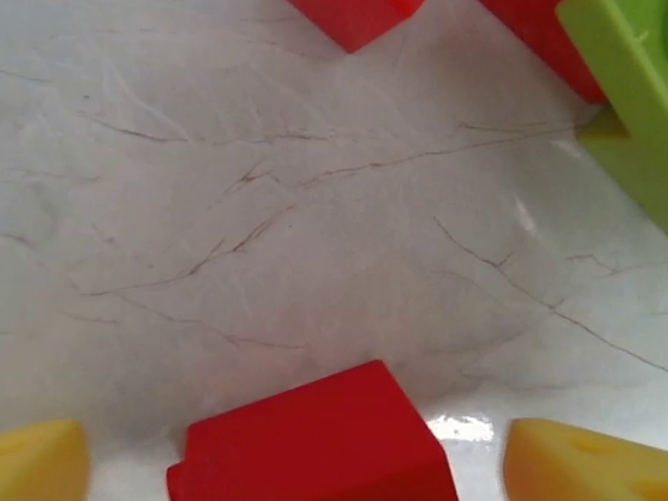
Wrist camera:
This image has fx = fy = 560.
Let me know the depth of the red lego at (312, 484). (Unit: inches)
Approximately 2.9 inches.
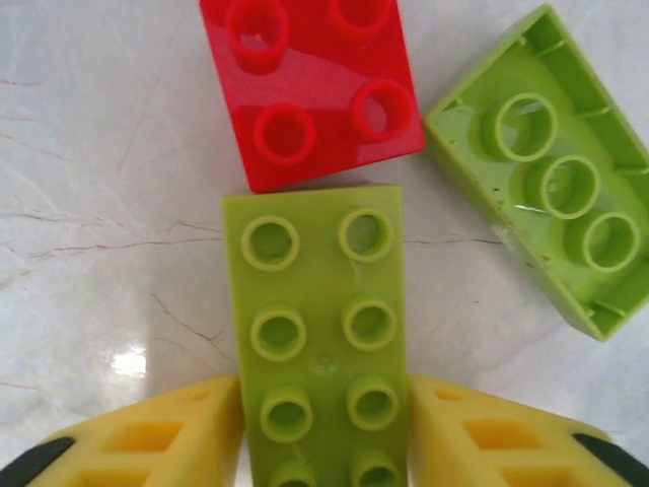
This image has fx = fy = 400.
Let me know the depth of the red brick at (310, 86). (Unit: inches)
Approximately 2.6 inches.
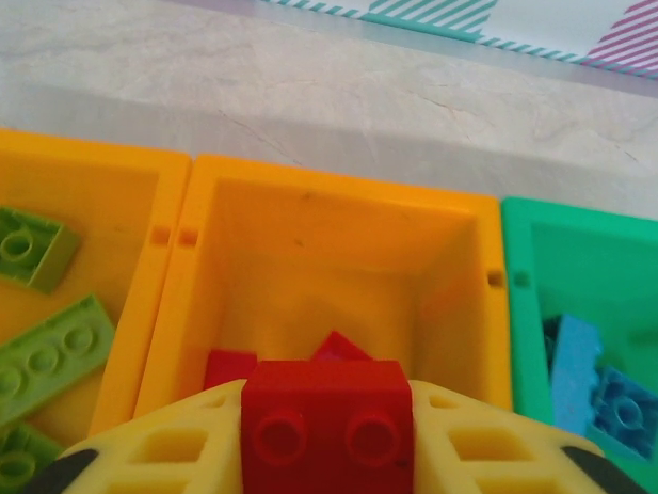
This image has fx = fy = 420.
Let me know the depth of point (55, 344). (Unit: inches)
Approximately 7.3 inches.
